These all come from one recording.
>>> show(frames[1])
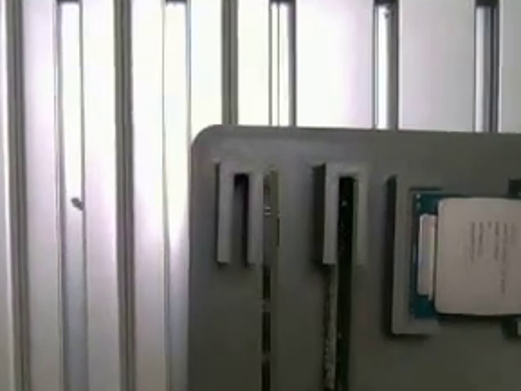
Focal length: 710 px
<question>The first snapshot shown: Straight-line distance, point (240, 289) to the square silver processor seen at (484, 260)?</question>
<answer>approximately 8.8 centimetres</answer>
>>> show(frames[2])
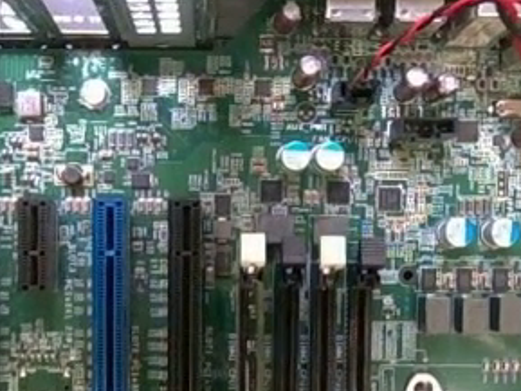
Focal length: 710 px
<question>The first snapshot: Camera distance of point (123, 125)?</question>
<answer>approximately 27.1 centimetres</answer>
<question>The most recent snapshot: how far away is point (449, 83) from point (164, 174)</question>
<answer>approximately 8.1 centimetres</answer>
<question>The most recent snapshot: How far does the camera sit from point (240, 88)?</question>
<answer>approximately 20.5 centimetres</answer>
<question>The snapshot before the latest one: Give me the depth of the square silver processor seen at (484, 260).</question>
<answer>approximately 25.9 centimetres</answer>
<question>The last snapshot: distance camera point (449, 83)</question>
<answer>approximately 19.7 centimetres</answer>
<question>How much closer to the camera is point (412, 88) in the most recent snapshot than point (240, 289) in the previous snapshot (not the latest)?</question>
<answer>6.5 centimetres</answer>
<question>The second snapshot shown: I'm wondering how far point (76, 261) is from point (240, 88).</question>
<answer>approximately 6.7 centimetres</answer>
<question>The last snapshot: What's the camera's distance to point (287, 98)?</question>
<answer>approximately 20.5 centimetres</answer>
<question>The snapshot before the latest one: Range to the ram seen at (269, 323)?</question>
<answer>approximately 26.2 centimetres</answer>
